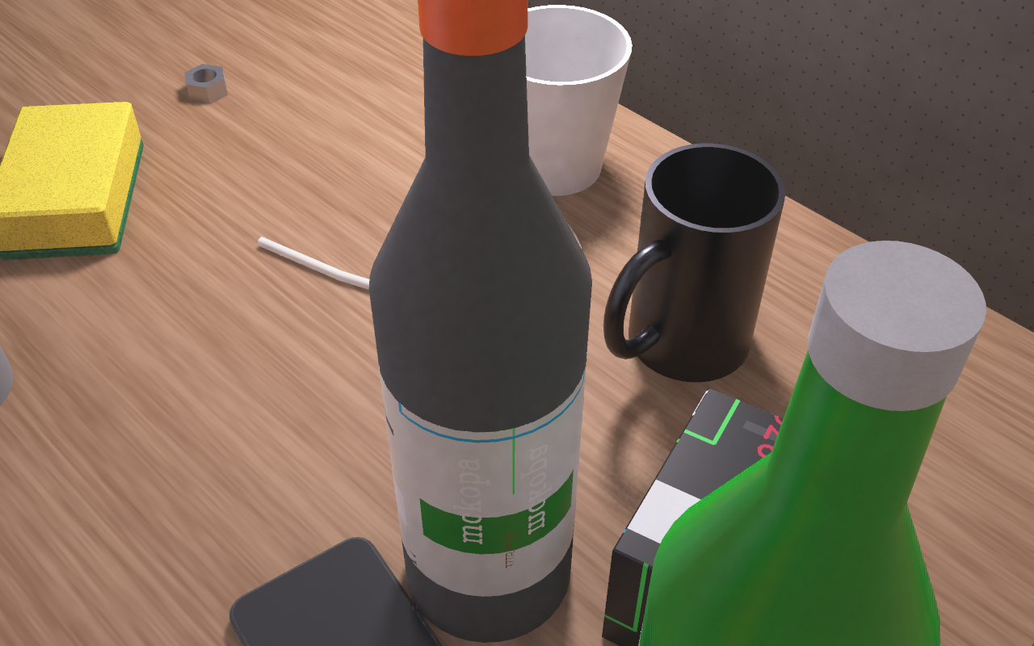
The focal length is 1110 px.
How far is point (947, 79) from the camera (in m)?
0.663
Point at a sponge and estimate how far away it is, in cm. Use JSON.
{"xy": [68, 180], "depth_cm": 65.0}
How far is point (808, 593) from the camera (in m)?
0.254
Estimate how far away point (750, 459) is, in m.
0.467
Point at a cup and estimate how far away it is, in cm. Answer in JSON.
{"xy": [577, 106], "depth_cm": 63.6}
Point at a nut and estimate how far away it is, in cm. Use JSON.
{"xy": [206, 83], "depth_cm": 75.5}
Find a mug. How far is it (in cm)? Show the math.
Pixel: (696, 263)
Endpoints: (665, 376), (723, 145)
Size in pixels = sqrt((723 - 665)**2 + (376 - 145)**2) = 238 px
Physical size ~ 12.4 cm
Distance = focal length * physical size / size in pixels = 1110 * 12.4 / 238 = 57.8 cm
